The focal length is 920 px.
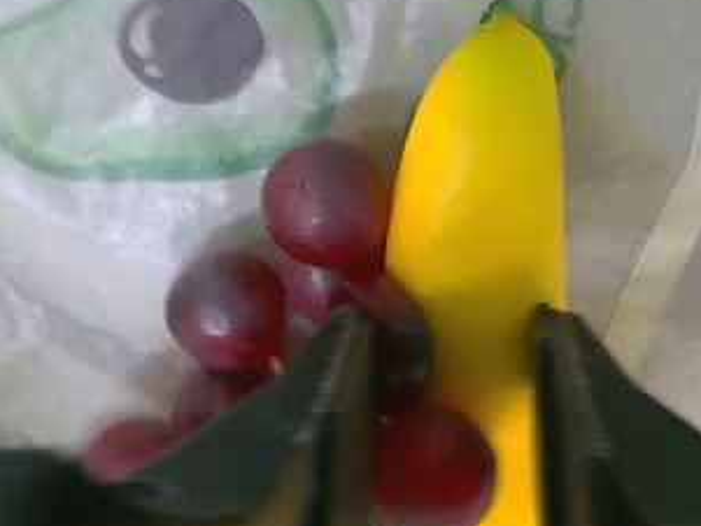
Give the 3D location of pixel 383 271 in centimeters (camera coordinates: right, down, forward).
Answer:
(0.6, 0.1, 15.1)

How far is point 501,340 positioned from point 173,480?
7.3cm

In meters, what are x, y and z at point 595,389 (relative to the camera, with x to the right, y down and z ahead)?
(0.028, 0.015, 0.104)

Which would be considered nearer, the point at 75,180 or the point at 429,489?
the point at 429,489

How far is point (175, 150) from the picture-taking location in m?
0.160

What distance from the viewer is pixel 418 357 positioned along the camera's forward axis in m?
0.142

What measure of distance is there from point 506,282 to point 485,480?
0.030 m

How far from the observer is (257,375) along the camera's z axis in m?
0.158

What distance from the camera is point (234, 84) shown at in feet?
0.502

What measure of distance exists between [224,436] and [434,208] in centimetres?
5.7

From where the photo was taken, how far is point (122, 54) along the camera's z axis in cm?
15.1

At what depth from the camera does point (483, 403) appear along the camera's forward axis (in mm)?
146

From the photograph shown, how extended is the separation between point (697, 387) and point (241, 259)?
98 mm

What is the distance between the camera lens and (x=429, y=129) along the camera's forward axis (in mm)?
139

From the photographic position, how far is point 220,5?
5.74 inches

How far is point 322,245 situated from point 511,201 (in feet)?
0.101

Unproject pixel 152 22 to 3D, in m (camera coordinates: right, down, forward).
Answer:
(-0.031, -0.038, 0.148)

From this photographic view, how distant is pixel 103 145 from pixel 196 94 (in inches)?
0.74

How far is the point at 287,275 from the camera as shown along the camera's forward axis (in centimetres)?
16.0
